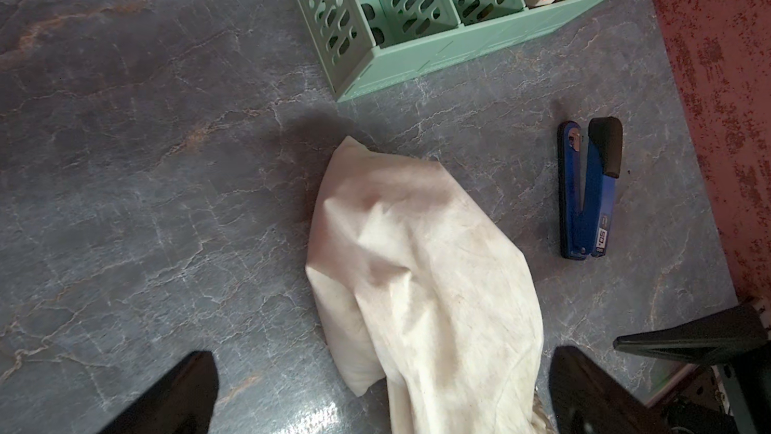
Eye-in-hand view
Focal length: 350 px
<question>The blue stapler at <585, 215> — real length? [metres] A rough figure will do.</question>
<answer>Approx. 0.14 metres</answer>
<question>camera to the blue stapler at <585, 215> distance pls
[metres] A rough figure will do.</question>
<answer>Approx. 0.39 metres</answer>
